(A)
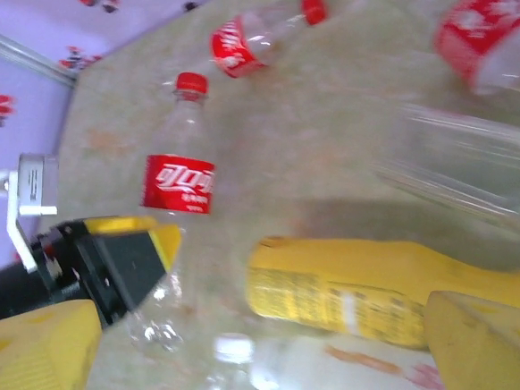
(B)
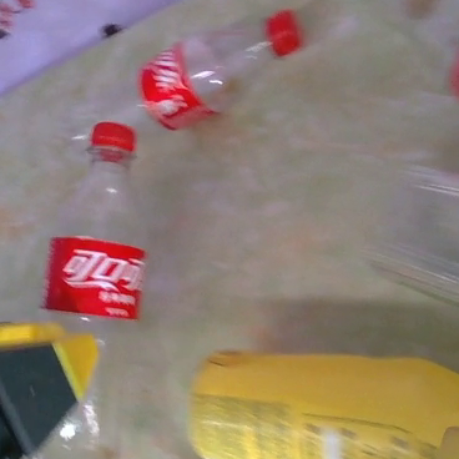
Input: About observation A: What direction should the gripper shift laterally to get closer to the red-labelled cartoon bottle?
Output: Left
